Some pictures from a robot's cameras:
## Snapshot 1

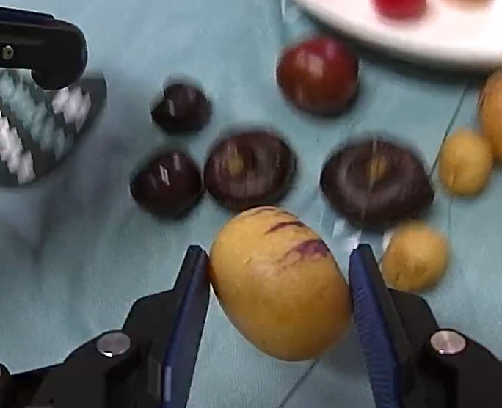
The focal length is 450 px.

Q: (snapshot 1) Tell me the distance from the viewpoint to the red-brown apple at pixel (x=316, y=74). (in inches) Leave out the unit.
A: 8.0
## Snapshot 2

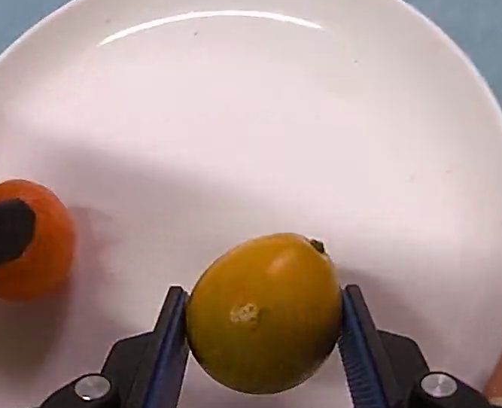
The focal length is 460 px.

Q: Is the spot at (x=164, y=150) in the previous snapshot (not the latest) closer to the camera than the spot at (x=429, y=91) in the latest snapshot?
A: Nope
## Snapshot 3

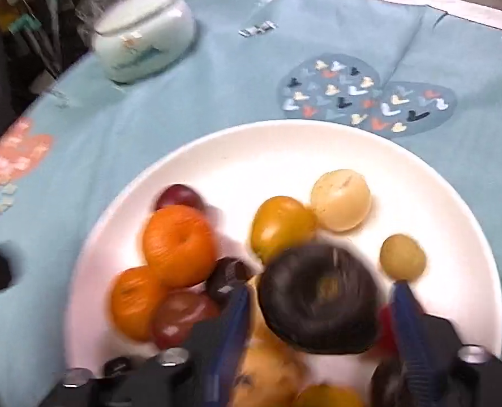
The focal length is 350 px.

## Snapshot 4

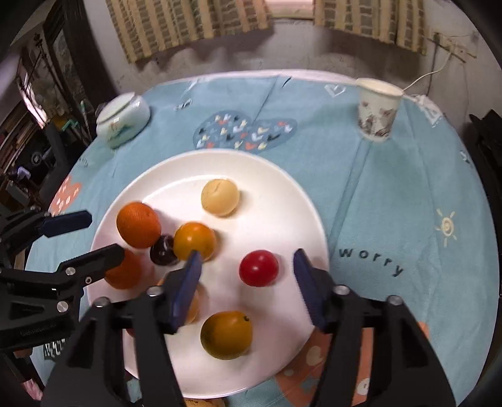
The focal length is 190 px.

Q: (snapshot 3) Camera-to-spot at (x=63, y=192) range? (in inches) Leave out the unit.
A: 12.3
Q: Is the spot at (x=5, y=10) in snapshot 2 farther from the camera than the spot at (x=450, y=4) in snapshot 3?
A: Nope
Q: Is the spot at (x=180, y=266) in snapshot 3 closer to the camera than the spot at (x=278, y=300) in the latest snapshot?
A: Nope
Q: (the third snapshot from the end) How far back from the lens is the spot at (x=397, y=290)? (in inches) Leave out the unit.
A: 6.2
